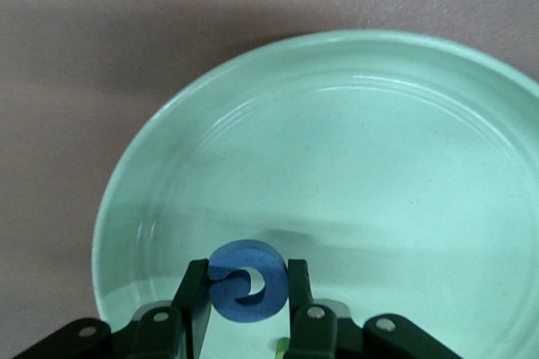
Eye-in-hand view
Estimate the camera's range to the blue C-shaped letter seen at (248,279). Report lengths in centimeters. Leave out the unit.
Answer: 15.0
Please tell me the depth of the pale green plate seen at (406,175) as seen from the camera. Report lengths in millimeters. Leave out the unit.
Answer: 159
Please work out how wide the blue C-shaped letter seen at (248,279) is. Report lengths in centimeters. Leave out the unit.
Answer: 2.8
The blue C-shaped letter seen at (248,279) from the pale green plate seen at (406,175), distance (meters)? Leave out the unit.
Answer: 0.074
